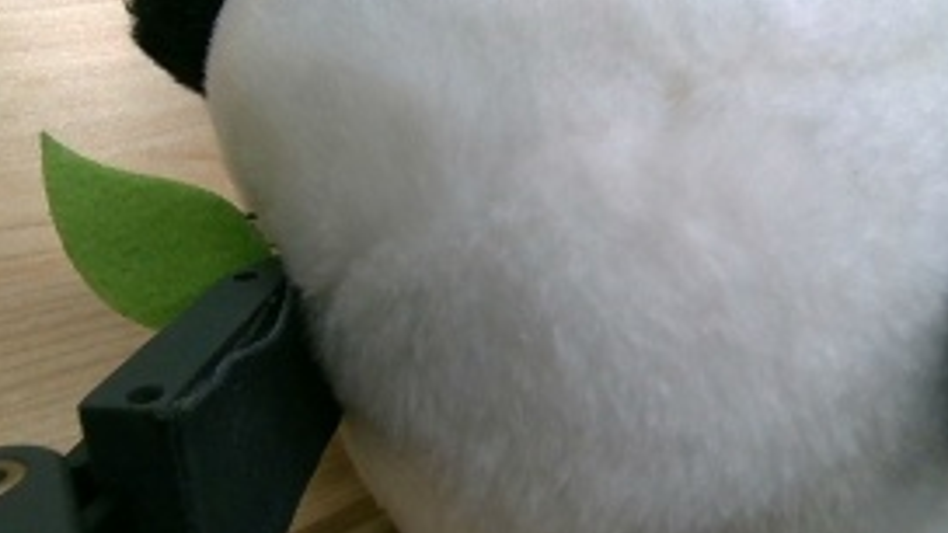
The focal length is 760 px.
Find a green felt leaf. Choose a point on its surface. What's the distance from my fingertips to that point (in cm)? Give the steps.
Where the fingertips would meet: pixel (618, 332), depth ≈ 11.4 cm
Green felt leaf: pixel (137, 238), depth ≈ 10.7 cm
Ahead = object depth - fingertip depth = 10.7 - 11.4 = -0.7 cm
Right of the fingertips ≈ -6.9 cm
Down from the fingertips ≈ -1.4 cm
Total distance = √(ahead² + right² + down²) = √((-0.7)² + (-6.9)² + (-1.4)²) = 7.1 cm
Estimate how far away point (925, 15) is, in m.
0.09
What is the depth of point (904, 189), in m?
0.08
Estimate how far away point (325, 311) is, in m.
0.09
